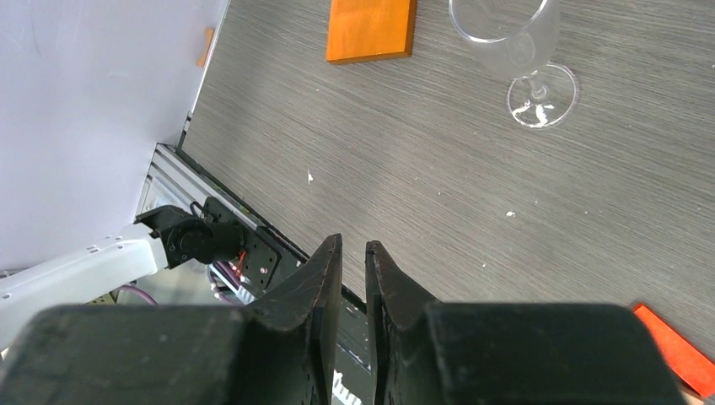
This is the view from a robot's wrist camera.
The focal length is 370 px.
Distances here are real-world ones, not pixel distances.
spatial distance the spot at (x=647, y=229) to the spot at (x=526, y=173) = 0.114 metres
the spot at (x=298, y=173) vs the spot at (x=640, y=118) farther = the spot at (x=298, y=173)
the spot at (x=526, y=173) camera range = 0.377 metres
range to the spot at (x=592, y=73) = 0.348 metres
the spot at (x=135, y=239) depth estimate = 0.449 metres
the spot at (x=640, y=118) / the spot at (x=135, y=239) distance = 0.560 metres
